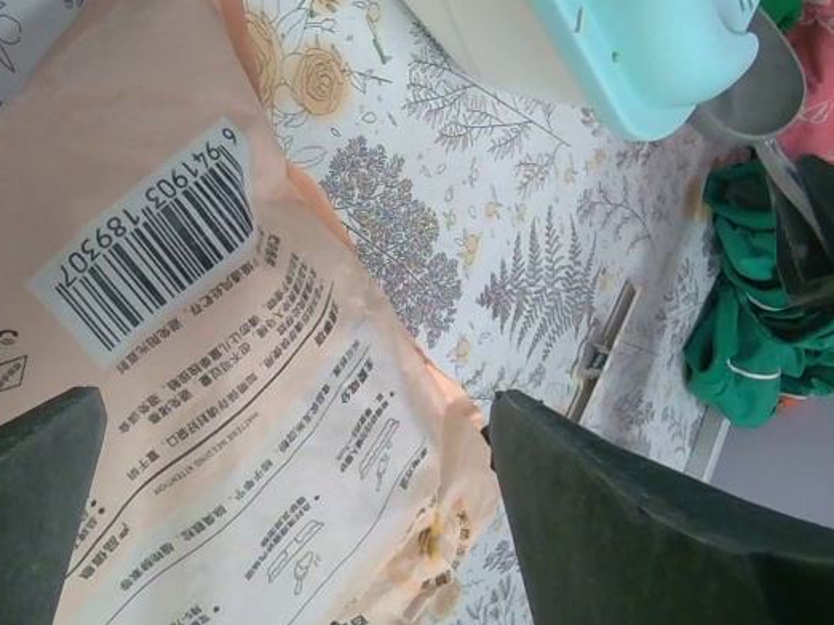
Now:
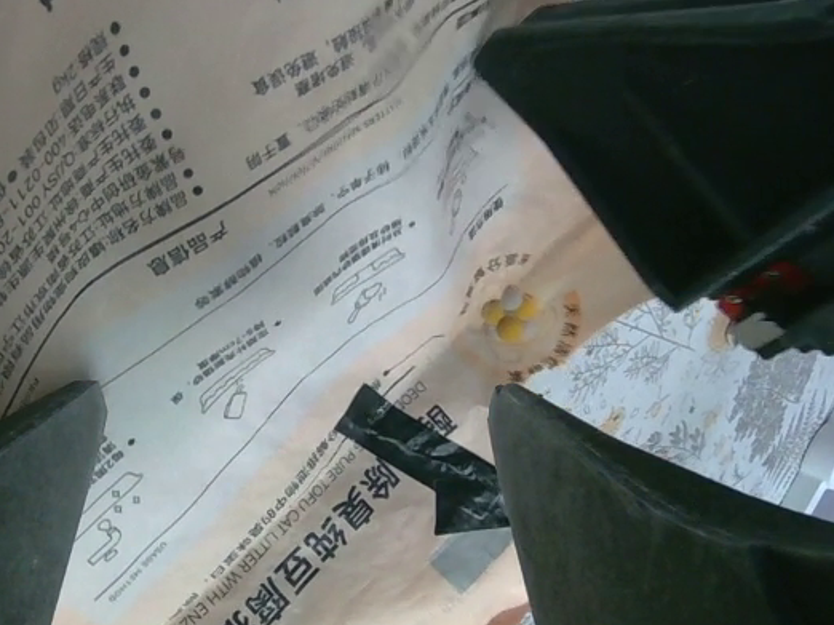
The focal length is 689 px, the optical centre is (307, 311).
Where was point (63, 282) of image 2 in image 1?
out of view
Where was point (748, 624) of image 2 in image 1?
on the gripper
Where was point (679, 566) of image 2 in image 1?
on the gripper
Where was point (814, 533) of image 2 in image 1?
on the gripper
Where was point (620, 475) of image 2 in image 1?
on the gripper
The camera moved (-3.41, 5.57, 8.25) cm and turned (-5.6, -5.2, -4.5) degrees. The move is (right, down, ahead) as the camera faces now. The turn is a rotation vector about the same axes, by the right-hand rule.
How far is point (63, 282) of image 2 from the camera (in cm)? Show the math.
Match in image 1: out of view, so can't triangulate
Depth ≈ 12.9 cm
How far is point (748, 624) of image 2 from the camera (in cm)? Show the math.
Match in image 1: it moves with the camera, so can't triangulate
Depth ≈ 6.4 cm
